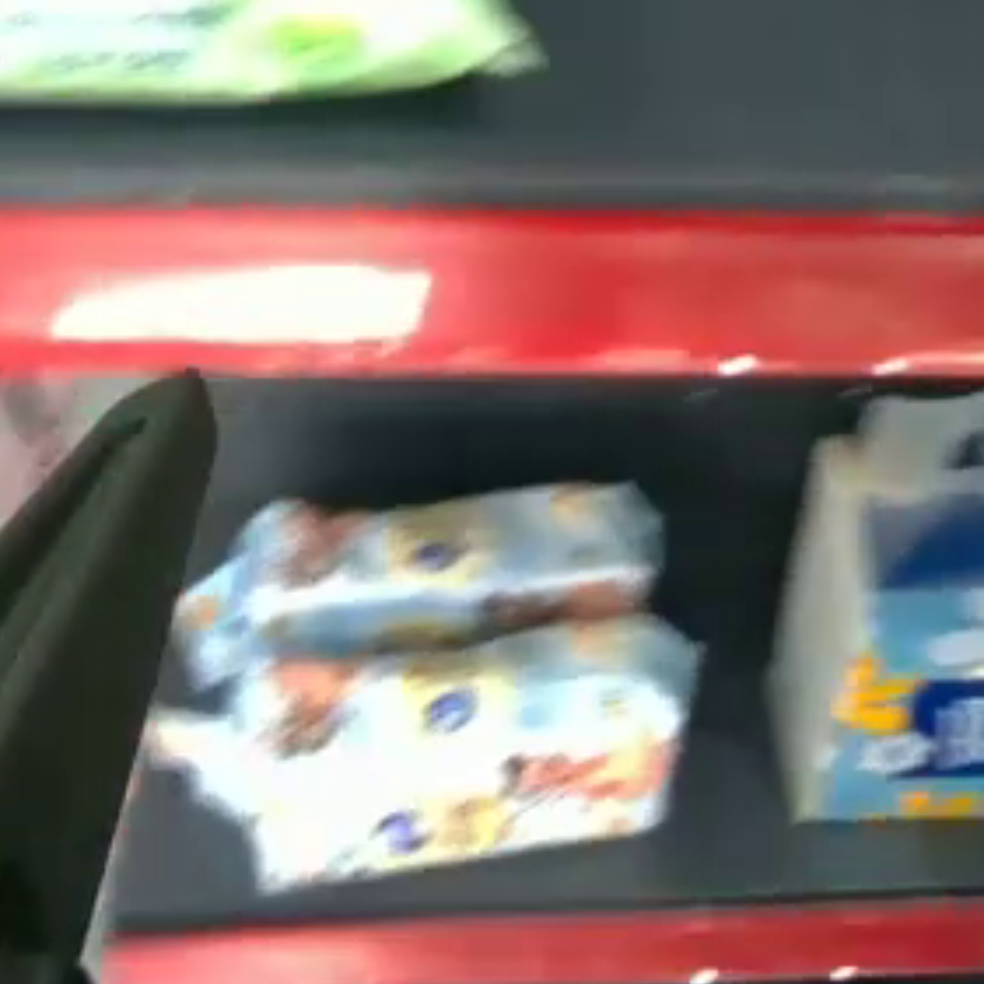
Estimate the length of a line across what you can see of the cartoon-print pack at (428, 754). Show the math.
Real size ≈ 10.1 cm
Edges: (416, 656), (441, 861)
Apparent size = sqrt((441 - 416)^2 + (861 - 656)^2) = 207 px
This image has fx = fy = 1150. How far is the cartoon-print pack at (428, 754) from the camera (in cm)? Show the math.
Depth = focal length * real size / apparent size = 1150 * 10.1 / 207 = 56.1 cm
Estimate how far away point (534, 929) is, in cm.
57.7
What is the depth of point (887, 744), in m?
0.549
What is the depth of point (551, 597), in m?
0.604
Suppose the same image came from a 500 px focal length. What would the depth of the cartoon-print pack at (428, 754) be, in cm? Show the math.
Depth = focal length * real size / apparent size = 500 * 10.1 / 207 = 24.4 cm
